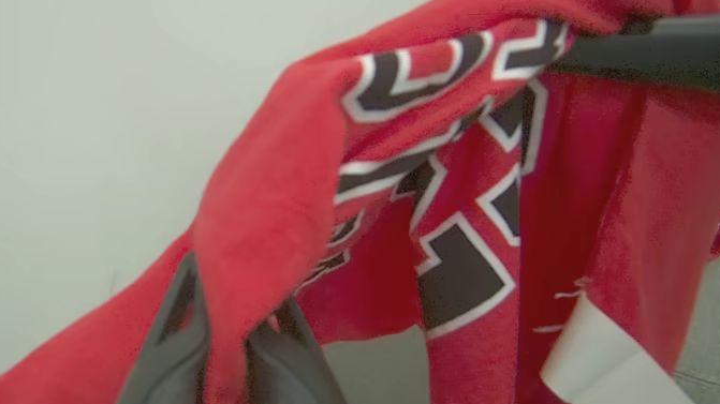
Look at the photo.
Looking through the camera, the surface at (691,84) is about 0.15 m away.
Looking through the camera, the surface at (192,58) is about 0.79 m away.
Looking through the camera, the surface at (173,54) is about 0.77 m away.
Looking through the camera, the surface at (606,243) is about 0.17 m away.
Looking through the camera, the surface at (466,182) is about 0.15 m away.
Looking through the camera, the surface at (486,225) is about 0.15 m away.
